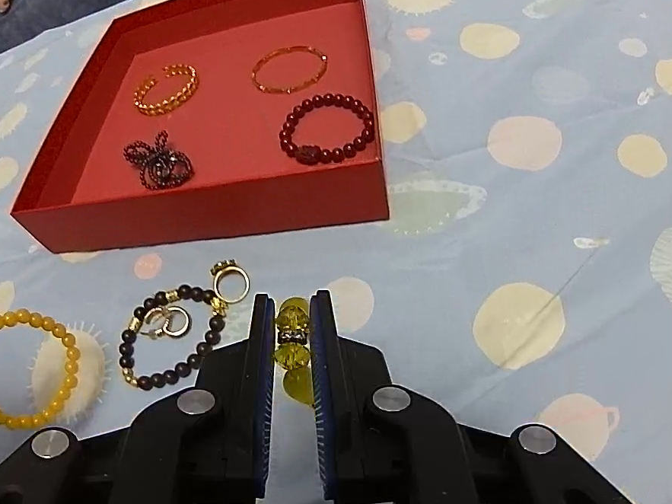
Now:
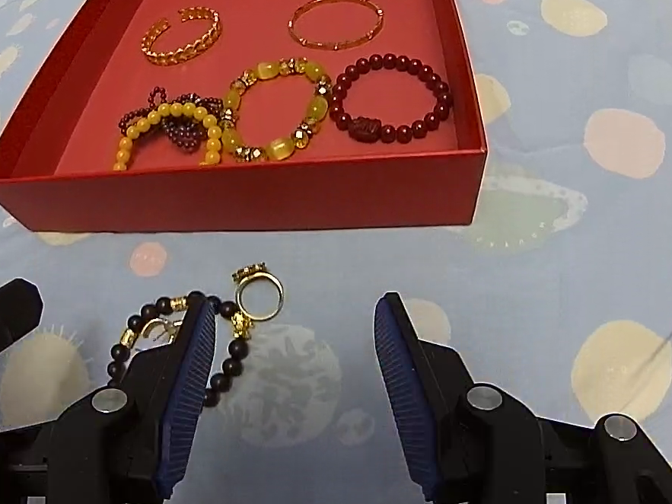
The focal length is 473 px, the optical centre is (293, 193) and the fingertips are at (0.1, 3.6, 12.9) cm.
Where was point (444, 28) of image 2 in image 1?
[368, 70]
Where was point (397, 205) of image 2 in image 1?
[327, 208]
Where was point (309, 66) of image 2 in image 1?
[266, 108]
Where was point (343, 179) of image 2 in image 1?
[291, 193]
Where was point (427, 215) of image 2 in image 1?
[354, 215]
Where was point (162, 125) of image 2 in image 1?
[153, 162]
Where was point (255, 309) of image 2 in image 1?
[228, 294]
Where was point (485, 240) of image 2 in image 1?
[400, 230]
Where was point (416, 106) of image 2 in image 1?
[349, 133]
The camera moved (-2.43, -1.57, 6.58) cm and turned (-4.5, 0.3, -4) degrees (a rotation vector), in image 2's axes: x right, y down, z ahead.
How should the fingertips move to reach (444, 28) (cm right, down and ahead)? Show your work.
Match in image 1: (368, 70)
Lens distortion: too large to triangulate
Estimated depth ≈ 23.9 cm
Right of the camera ≈ 8.3 cm
Down from the camera ≈ -9.1 cm
From the fingertips = (right, down, depth) - fingertips = (8.3, -9.1, 23.9) - (0.1, 3.6, 12.9) = (8.2, -12.7, 11.0) cm
Between the fingers? no
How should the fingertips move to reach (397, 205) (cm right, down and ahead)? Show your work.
Match in image 1: (327, 208)
Lens distortion: small
Without the rotation = (327, 208) rotated by (4.5, -0.3, 4) degrees = (325, 173)
Shift in x = 325 - 397 = -72 px
Pixels from centre = 325 - 293 = 32 px
Depth = (focal length * move right - pixels from centre * move ahead) / shift = (473 * (-2.43) - 32 * 6.58) / (-72) = (-1149.39 - 210.56) / (-72) = -1359.95 / (-72) = 18.9 cm
Right of the camera = (x - centre x) * depth / focal length = (397 - 293) * 18.9 / 473 = 4.2 cm
Down from the camera = (y - centre y) * depth / focal length = (205 - 193) * 18.9 / 473 = 0.5 cm
From the fingertips = (right, down, depth) - fingertips = (4.2, 0.5, 18.9) - (0.1, 3.6, 12.9) = (4.1, -3.1, 6.0) cm
Between the fingers? no
